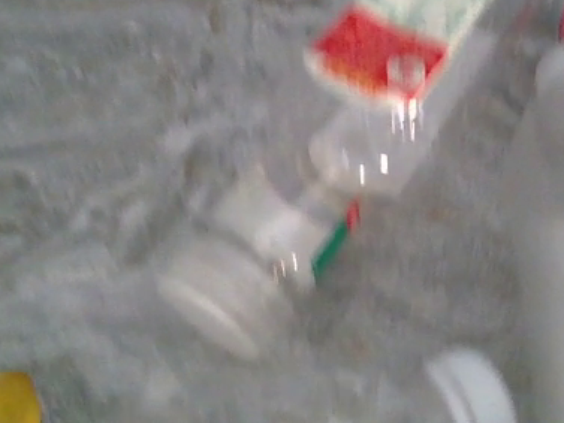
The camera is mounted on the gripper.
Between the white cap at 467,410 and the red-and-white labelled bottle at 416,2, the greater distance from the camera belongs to the red-and-white labelled bottle.
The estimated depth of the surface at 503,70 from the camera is 0.263 metres.
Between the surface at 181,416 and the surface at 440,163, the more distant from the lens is the surface at 440,163.
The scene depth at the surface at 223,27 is 0.292 metres.
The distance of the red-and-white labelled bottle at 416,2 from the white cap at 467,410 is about 0.137 metres.
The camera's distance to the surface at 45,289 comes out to 0.222 metres.
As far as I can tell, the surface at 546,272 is 0.209 metres from the camera.
